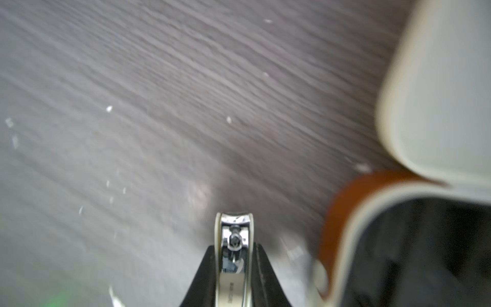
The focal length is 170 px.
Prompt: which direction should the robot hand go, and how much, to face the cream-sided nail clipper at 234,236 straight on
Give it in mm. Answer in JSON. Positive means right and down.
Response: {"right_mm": -3, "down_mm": -24}

